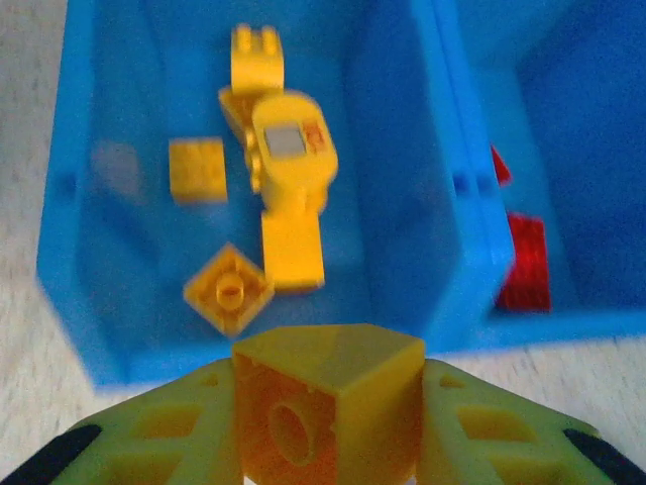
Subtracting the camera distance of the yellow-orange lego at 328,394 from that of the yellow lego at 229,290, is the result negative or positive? positive
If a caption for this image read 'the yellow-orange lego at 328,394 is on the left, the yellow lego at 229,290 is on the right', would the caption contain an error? yes
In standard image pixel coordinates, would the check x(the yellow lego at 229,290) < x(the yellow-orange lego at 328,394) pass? yes
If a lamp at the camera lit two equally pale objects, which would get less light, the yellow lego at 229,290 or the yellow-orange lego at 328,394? the yellow lego
